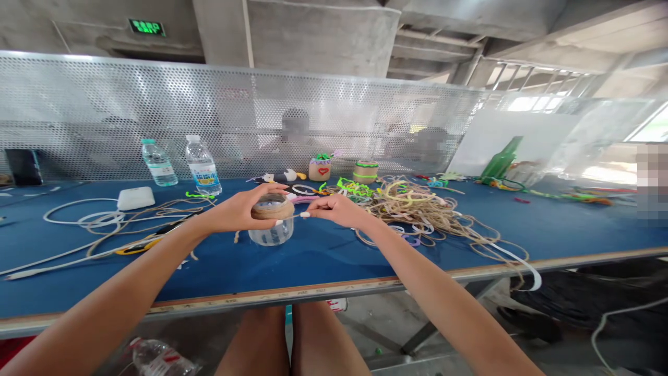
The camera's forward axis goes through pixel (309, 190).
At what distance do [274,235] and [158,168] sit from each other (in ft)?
1.999

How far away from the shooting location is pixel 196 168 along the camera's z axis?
1.576ft

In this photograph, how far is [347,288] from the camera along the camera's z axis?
0.806 feet

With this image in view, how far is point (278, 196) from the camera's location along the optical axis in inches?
12.54

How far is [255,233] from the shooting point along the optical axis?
296mm

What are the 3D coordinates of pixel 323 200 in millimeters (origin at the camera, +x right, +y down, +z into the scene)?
(24, 22, 285)

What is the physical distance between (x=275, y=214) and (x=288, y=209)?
0.027 m

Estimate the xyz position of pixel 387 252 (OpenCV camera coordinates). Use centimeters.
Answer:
(11.9, 12.5, 25.3)

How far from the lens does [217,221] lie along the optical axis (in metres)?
0.221

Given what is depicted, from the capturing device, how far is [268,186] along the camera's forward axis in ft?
0.883

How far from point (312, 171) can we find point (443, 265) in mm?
541

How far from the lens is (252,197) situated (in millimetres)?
248

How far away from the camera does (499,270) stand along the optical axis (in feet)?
0.946

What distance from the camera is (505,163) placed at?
2.375ft

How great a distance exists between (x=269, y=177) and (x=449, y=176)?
3.005 feet

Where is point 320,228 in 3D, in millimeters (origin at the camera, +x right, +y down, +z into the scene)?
(23, 109, 367)
